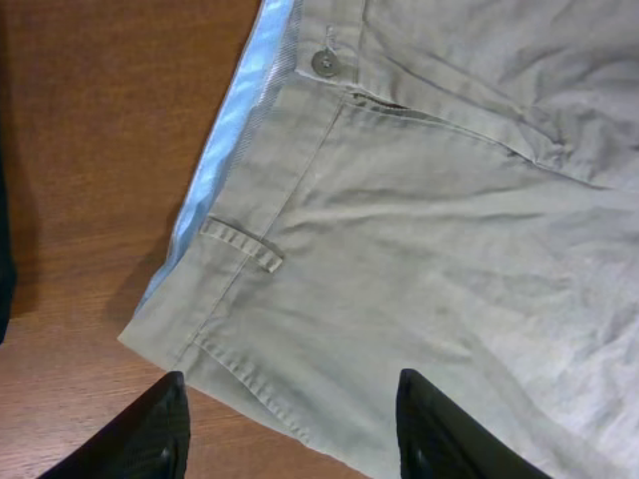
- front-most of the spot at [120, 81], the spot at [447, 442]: The spot at [447, 442]
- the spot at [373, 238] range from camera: 26.9cm
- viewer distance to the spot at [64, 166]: 25.5cm
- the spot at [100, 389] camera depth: 26.1cm
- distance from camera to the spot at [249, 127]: 26.2cm
